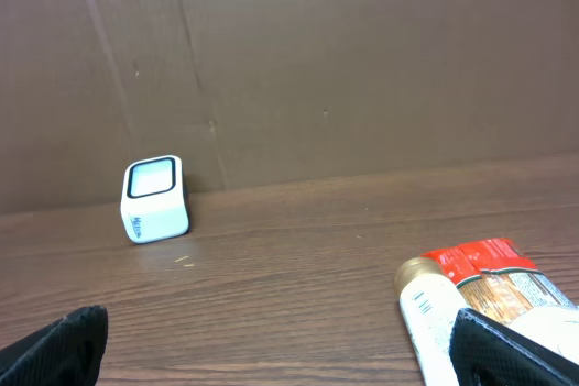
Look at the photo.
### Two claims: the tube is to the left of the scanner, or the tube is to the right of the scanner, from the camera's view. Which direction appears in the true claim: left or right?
right

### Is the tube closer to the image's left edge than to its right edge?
no

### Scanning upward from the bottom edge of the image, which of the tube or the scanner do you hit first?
the tube

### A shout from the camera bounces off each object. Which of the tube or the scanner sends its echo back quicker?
the tube

